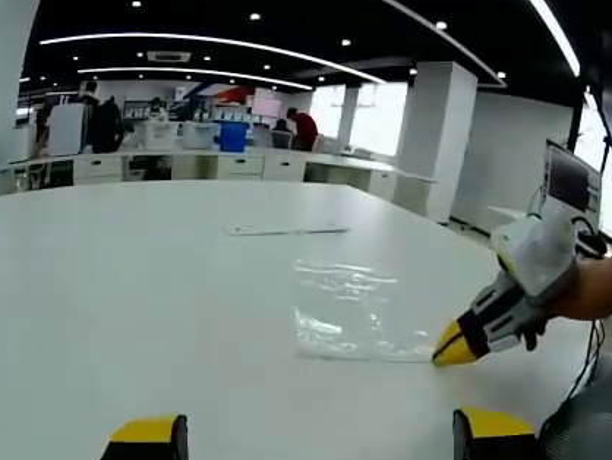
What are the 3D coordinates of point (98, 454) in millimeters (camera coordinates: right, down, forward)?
(-154, 153, 141)

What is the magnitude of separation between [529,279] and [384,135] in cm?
567.6

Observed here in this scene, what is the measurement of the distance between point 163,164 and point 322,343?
4806 mm

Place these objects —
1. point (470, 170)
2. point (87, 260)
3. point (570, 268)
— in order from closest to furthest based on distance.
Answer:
point (570, 268) < point (87, 260) < point (470, 170)

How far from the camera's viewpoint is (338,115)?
600.4cm

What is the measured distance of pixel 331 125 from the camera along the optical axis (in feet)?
19.82

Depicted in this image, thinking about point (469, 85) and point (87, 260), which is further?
point (469, 85)

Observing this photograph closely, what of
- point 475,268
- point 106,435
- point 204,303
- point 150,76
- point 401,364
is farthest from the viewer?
point 150,76

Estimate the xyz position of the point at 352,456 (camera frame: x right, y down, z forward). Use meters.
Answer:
(0.033, 0.168, 0.186)

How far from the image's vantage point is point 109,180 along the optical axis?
201.5cm

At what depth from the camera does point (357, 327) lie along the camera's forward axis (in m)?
0.36

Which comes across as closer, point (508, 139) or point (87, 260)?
point (87, 260)

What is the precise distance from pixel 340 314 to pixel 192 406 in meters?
0.23

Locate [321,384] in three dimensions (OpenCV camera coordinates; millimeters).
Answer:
(13, 141, 260)

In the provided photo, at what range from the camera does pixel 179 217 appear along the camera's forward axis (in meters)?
0.67

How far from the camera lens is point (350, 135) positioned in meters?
6.07

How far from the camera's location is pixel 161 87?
573.4 centimetres

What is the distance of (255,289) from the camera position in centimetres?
41.7

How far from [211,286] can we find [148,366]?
0.564 feet

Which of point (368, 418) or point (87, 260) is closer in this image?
point (368, 418)

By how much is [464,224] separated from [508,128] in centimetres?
184.3

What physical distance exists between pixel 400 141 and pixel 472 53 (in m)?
2.04

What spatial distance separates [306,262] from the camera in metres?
0.53
